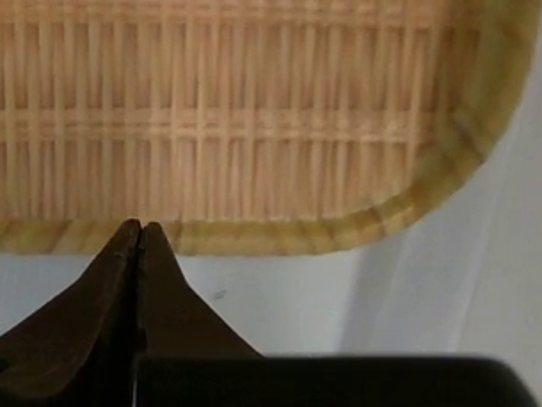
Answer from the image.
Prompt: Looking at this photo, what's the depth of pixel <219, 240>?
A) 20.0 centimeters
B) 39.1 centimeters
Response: A

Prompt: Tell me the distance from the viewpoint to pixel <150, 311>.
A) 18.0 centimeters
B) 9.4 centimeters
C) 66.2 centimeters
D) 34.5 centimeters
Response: B

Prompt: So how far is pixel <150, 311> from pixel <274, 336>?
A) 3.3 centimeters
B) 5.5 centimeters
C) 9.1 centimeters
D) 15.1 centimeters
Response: D

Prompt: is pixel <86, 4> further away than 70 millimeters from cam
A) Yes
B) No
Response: A

